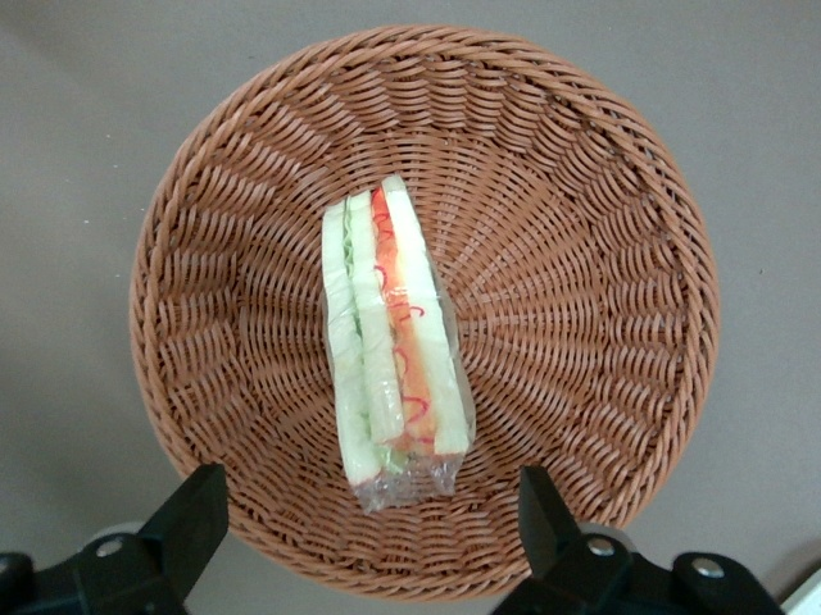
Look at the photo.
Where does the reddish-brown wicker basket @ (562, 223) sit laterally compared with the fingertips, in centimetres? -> right by 9.5
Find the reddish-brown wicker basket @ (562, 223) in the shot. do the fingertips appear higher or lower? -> lower
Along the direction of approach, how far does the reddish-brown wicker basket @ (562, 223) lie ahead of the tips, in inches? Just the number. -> 4.9
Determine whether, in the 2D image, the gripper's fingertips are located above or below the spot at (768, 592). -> above
